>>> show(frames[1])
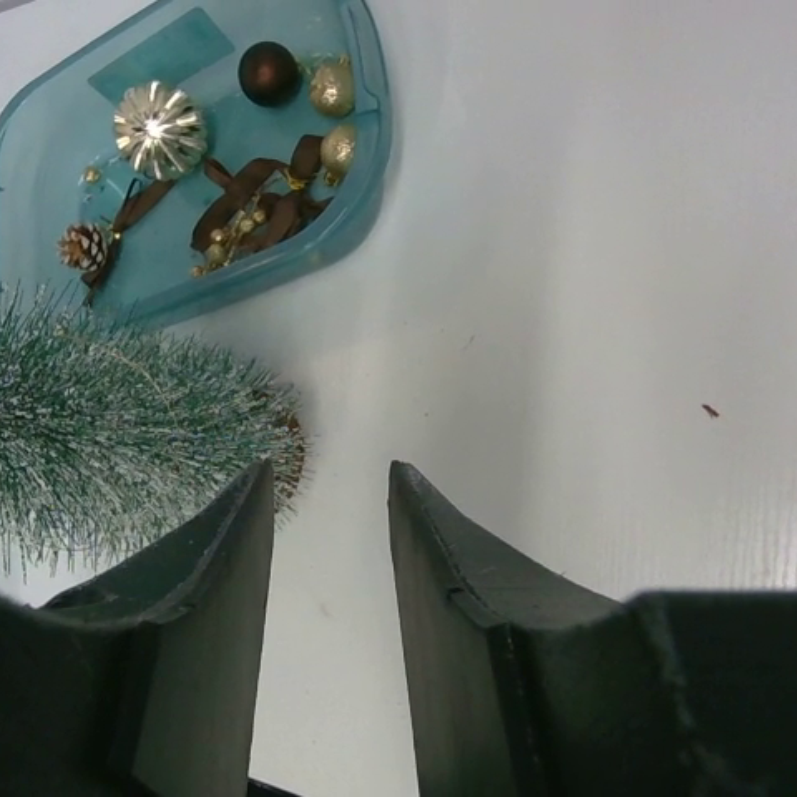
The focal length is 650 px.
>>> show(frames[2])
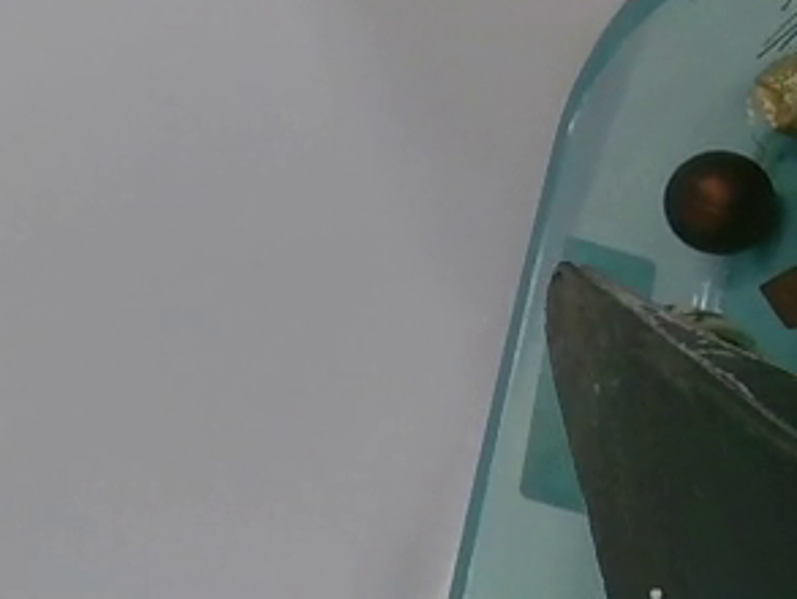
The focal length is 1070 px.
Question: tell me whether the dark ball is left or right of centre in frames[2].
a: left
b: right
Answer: b

